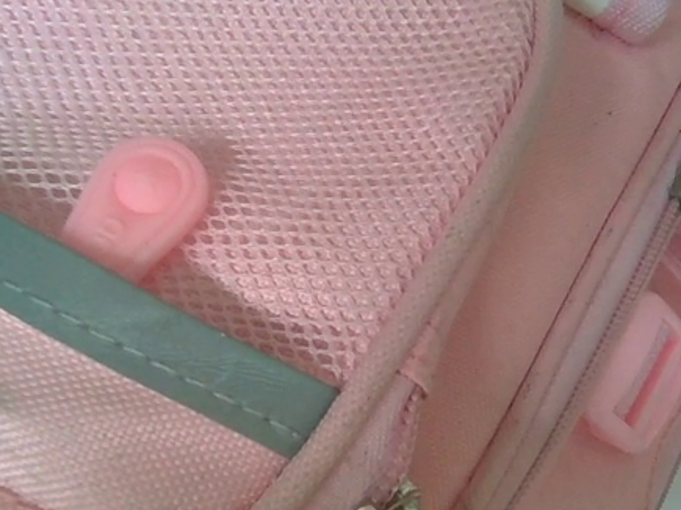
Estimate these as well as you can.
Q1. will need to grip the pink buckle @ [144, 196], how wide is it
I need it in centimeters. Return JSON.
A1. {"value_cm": 1.5}

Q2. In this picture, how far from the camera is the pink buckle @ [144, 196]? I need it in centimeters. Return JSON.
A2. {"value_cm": 8.4}

